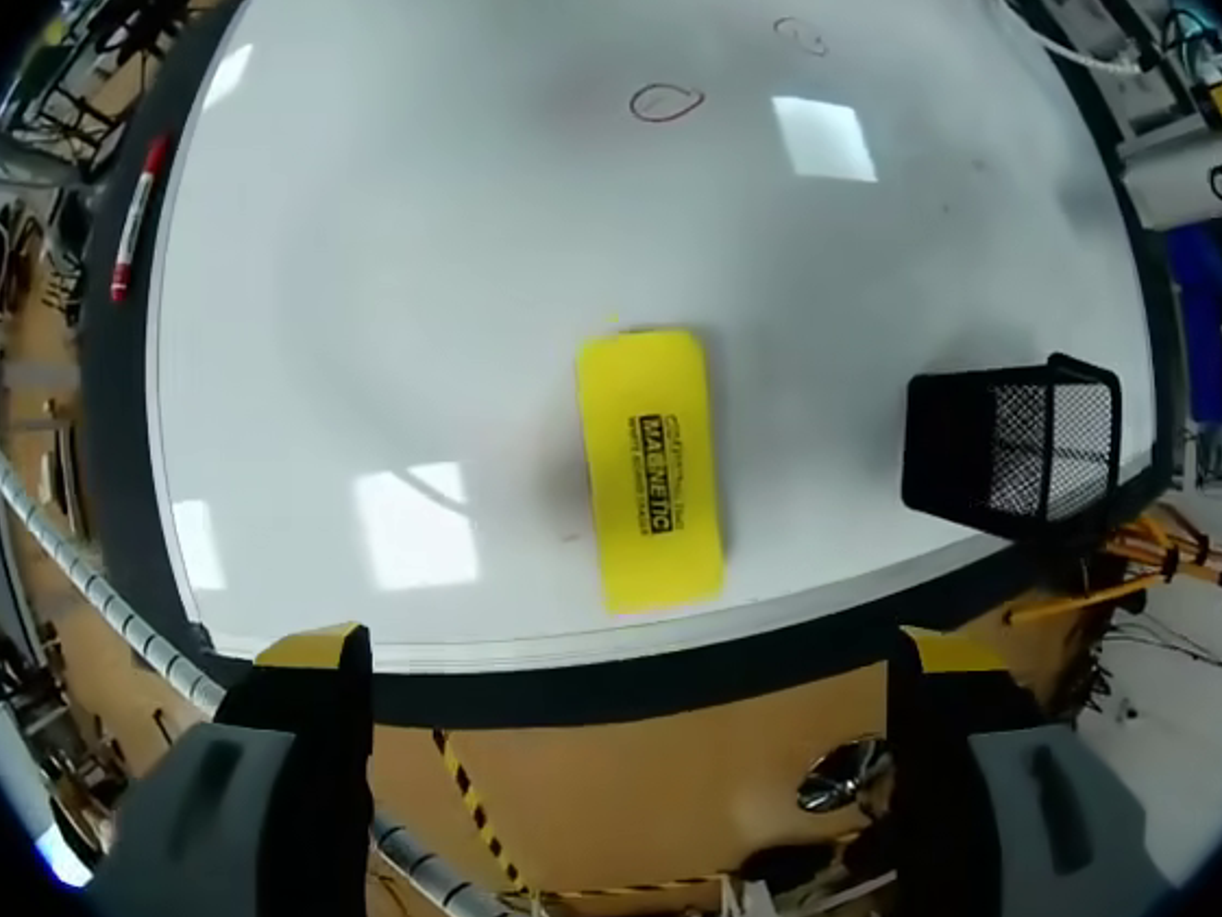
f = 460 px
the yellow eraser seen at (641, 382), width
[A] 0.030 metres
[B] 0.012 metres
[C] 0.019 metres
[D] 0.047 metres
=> D
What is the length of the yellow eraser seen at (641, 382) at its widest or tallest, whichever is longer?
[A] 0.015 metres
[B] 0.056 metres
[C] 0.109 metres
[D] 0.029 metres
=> C
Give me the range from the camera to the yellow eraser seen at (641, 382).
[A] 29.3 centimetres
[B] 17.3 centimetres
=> B
